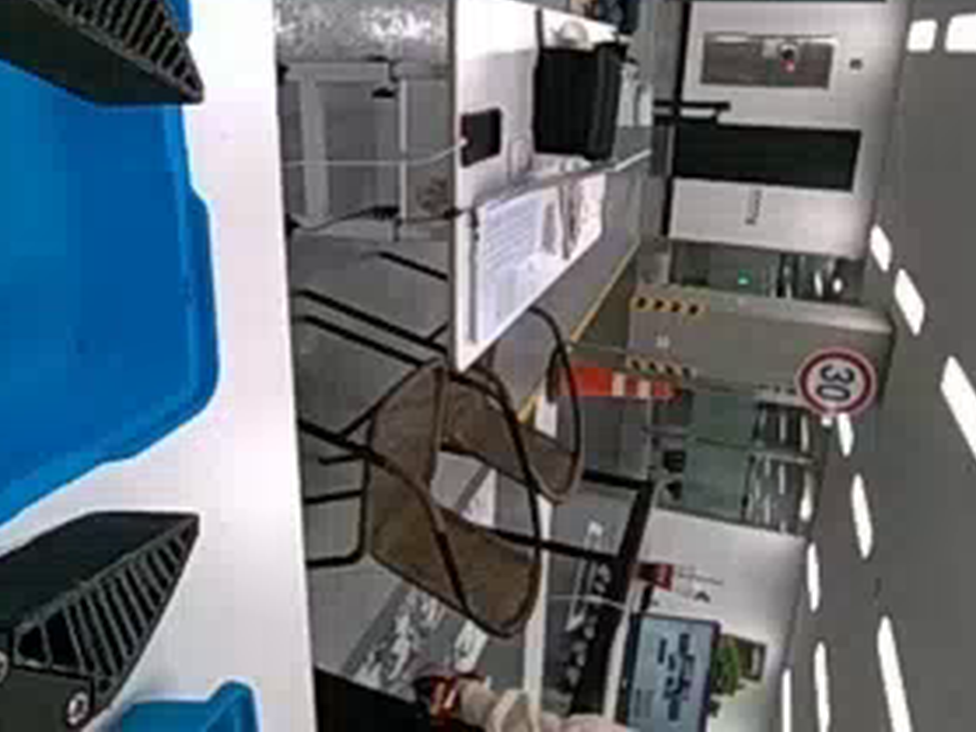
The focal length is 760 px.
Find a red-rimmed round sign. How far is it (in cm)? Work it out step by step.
Pixel: (834, 380)
Opposite edges: (799, 381), (876, 381)
Size in pixels = 876 - 799 = 77 px
True size ≈ 45.0 cm
Distance = focal length · true size / size in pixels = 760 · 45.0 / 77 = 444.2 cm
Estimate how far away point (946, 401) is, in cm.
557.6
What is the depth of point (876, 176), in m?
8.702
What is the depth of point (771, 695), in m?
9.015
